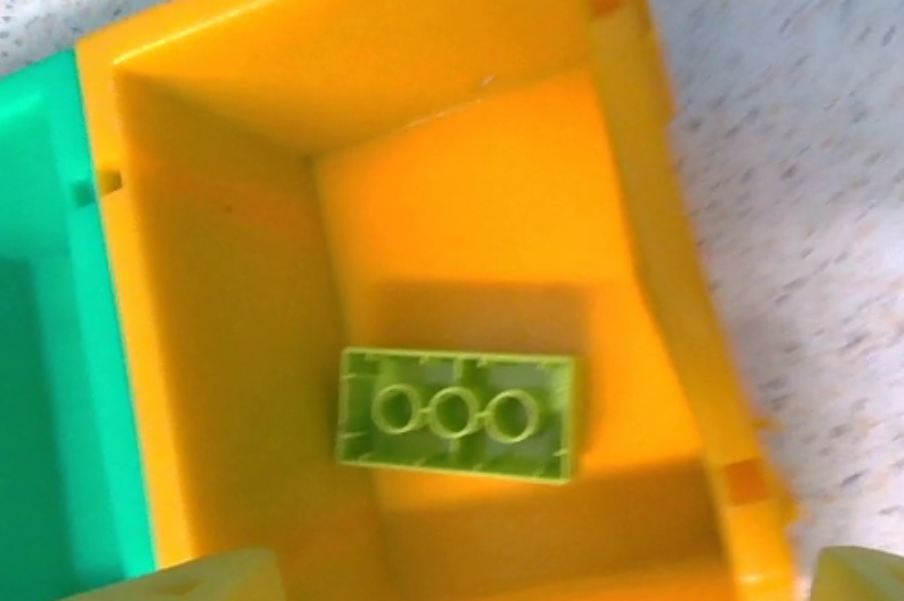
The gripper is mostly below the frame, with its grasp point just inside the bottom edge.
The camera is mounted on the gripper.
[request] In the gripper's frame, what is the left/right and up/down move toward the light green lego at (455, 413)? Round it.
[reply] Move 0.02 meters left and 0.04 meters down.
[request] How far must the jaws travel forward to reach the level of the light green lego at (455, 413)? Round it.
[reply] Estimated 0.10 meters.
